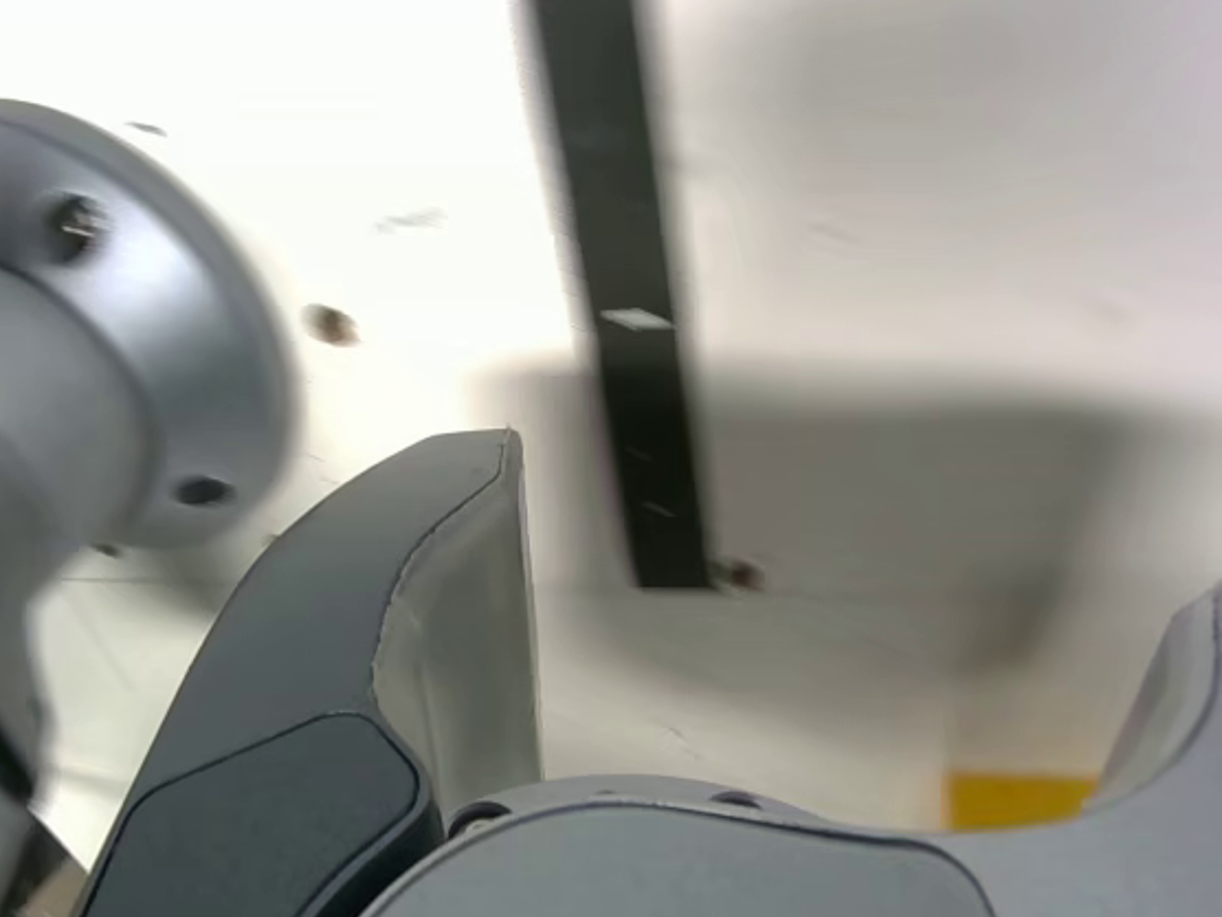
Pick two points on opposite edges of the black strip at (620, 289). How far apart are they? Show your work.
Actual size ≈ 1.6 cm
Opposite edges: (586, 294), (670, 282)
Apparent size = √((670 − 586)² + (294 − 282)²) = 85 px
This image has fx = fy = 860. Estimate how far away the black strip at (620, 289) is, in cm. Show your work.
Distance = focal length × actual size ÷ apparent size = 860 × 1.6 ÷ 85 = 16.2 cm
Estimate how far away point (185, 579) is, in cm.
24.2
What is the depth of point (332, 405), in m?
0.190
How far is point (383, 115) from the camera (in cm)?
14.7
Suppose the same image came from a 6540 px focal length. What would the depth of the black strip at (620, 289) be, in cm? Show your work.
Distance = focal length × actual size ÷ apparent size = 6540 × 1.6 ÷ 85 = 123.1 cm
